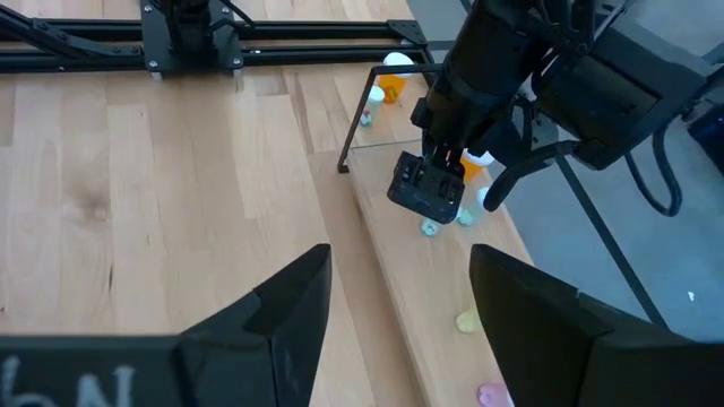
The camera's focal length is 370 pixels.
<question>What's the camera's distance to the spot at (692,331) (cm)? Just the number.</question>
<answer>163.2</answer>
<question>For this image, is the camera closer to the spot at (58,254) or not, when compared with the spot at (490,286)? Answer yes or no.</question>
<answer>no</answer>
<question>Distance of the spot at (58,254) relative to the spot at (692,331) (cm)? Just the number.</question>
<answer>227.0</answer>
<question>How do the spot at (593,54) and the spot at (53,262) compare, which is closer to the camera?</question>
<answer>spot at (593,54)</answer>
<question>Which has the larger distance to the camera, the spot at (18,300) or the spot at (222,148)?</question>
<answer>spot at (222,148)</answer>
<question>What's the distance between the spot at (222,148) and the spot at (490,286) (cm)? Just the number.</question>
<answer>45.2</answer>
